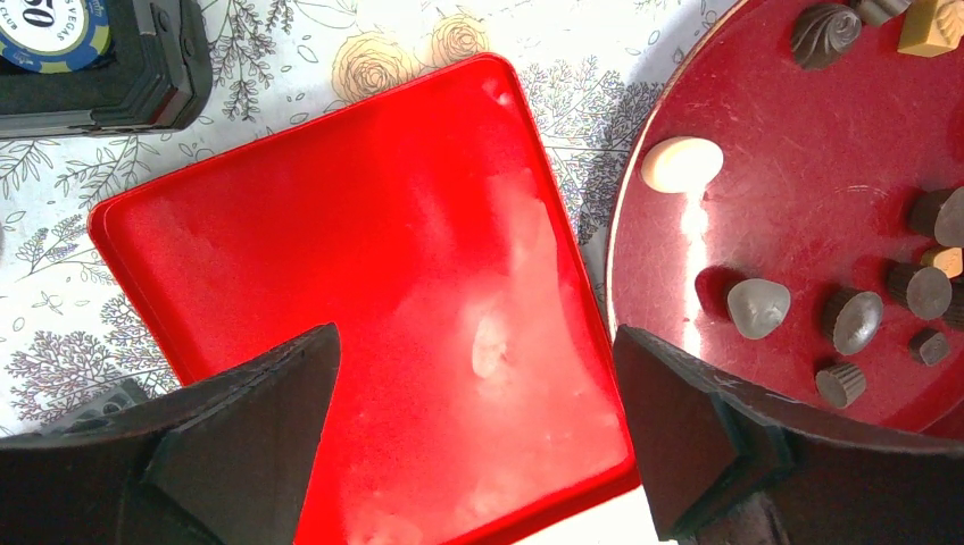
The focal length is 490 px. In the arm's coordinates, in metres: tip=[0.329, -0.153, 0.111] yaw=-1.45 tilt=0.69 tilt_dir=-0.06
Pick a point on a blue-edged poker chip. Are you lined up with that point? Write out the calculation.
Blue-edged poker chip: at (55, 31)
Going straight down, the gripper lands at: (450, 277)
Gap right in the image ~ -0.134 m
Gap up in the image ~ 0.095 m
Image right, in the arm's axes = (cos(yaw), sin(yaw)) = (cos(-1.45), sin(-1.45)) = (0.121, -0.993)
Image up, in the arm's axes = (-sin(yaw), cos(yaw)) = (0.993, 0.121)
Move = gap right * image right + gap up * image up = -0.134 * (0.121, -0.993) + 0.095 * (0.993, 0.121) = (0.078, 0.145) m
Target = tip + move = (0.329, -0.153) + (0.078, 0.145) = (0.407, -0.008) m
Length of the move = sqrt(0.078**2 + 0.145**2) = 0.165 m
Lined up (within 0.02 m)? 0.165 >= 0.02, so no
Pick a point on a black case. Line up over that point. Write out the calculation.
Black case: at (142, 93)
Going straight down, the gripper lands at: (450, 277)
Gap right in the image ~ -0.108 m
Gap up in the image ~ 0.076 m
Image right, in the arm's axes = (cos(yaw), sin(yaw)) = (cos(-1.45), sin(-1.45)) = (0.121, -0.993)
Image up, in the arm's axes = (-sin(yaw), cos(yaw)) = (0.993, 0.121)
Move = gap right * image right + gap up * image up = -0.108 * (0.121, -0.993) + 0.076 * (0.993, 0.121) = (0.062, 0.116) m
Target = tip + move = (0.329, -0.153) + (0.062, 0.116) = (0.391, -0.037) m
Length of the move = sqrt(0.062**2 + 0.116**2) = 0.132 m
Lined up before moving (within 0.02 m)? 0.132 >= 0.02, so no
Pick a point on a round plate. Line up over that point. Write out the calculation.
Round plate: at (838, 136)
Going straight down, the gripper lands at: (450, 277)
Gap right in the image ~ 0.204 m
Gap up in the image ~ 0.072 m
Image right, in the arm's axes = (cos(yaw), sin(yaw)) = (cos(-1.45), sin(-1.45)) = (0.121, -0.993)
Image up, in the arm's axes = (-sin(yaw), cos(yaw)) = (0.993, 0.121)
Move = gap right * image right + gap up * image up = 0.204 * (0.121, -0.993) + 0.072 * (0.993, 0.121) = (0.096, -0.194) m
Target = tip + move = (0.329, -0.153) + (0.096, -0.194) = (0.425, -0.347) m
Length of the move = sqrt(0.096**2 + (-0.194)**2) = 0.216 m
Lined up before moving (within 0.02 m)? 0.216 >= 0.02, so no
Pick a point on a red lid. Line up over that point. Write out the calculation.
Red lid: at (376, 224)
Going straight down, the gripper lands at: (450, 277)
Gap right in the image ~ -0.035 m
Gap up in the image ~ 0.026 m
Image right, in the arm's axes = (cos(yaw), sin(yaw)) = (cos(-1.45), sin(-1.45)) = (0.121, -0.993)
Image up, in the arm's axes = (-sin(yaw), cos(yaw)) = (0.993, 0.121)
Move = gap right * image right + gap up * image up = -0.035 * (0.121, -0.993) + 0.026 * (0.993, 0.121) = (0.022, 0.038) m
Target = tip + move = (0.329, -0.153) + (0.022, 0.038) = (0.351, -0.115) m
Length of the move = sqrt(0.022**2 + 0.038**2) = 0.044 m
Lined up before moving (within 0.02 m)? 0.044 >= 0.02, so no
